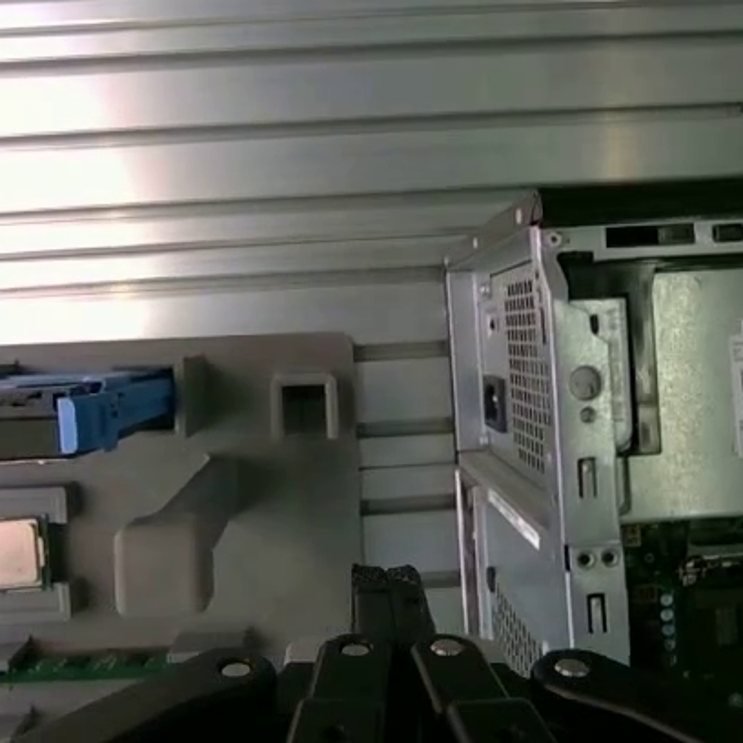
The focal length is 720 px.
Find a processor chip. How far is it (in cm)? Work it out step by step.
Position in the image: (10, 556)
Edges: (7, 519), (13, 588)
Span in pixels = √((13 - 7)² + (588 - 519)²) = 69 px
Actual span ≈ 3.4 cm
Depth = focal length × actual span / span in pixels = 720 × 3.4 / 69 = 35.5 cm
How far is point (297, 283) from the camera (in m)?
0.374
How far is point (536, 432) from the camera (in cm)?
27.5
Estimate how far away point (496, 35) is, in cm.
38.0
